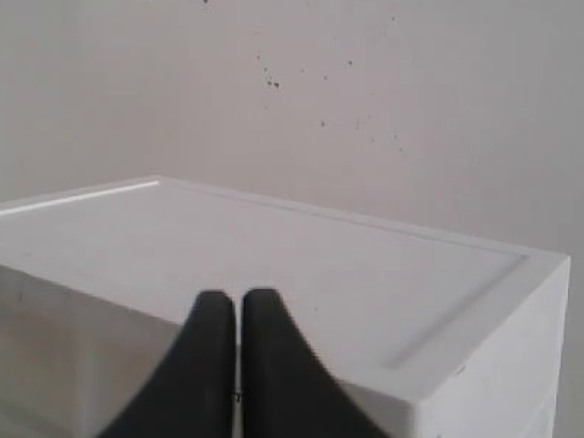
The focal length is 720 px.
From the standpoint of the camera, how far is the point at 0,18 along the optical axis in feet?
3.165

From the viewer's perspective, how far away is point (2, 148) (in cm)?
100.8

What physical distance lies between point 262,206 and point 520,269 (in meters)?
0.193

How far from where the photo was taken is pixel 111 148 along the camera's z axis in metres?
0.891

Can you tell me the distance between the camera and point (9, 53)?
0.967 metres

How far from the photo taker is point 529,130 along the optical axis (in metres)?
0.620

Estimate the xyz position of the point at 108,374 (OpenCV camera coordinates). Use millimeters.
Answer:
(-89, 75, 353)

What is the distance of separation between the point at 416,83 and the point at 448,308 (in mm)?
343

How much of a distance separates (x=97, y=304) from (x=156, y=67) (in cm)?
53.2

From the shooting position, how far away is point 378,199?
0.706 m

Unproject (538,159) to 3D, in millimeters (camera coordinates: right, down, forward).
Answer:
(206, -51, 621)

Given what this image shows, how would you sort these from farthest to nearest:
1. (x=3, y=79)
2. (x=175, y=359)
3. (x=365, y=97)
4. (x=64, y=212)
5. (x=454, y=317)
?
(x=3, y=79), (x=365, y=97), (x=64, y=212), (x=454, y=317), (x=175, y=359)

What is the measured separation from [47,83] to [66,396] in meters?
0.658

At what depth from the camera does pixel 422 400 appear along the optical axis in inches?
10.58

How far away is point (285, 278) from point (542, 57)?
34.1 centimetres

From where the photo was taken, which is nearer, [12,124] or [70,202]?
[70,202]

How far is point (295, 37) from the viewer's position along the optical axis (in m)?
0.722

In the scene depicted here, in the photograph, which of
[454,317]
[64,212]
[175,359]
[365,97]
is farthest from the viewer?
[365,97]

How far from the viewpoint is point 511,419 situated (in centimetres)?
39.4

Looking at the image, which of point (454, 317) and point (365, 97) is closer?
point (454, 317)

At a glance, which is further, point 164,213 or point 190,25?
point 190,25

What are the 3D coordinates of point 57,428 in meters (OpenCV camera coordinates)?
(-0.122, 0.108, 0.382)

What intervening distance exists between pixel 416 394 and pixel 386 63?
457mm
